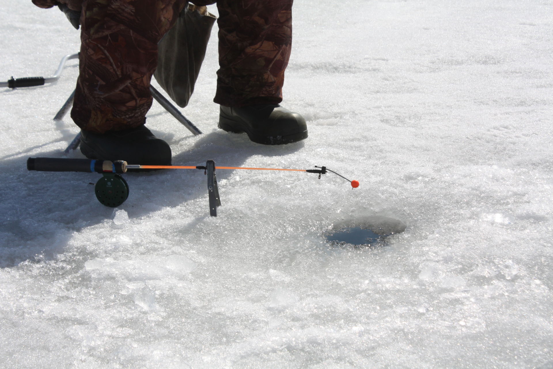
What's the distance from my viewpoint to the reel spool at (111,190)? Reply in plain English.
It's 1.65 m away.
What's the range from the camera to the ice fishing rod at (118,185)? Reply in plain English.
Its depth is about 1.64 m.
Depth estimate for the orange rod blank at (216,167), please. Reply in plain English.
The orange rod blank at (216,167) sits about 1.67 m away.
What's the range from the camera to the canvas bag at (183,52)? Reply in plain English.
It's 2.07 m away.
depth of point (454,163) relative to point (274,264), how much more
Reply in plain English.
It's 0.39 m farther away.
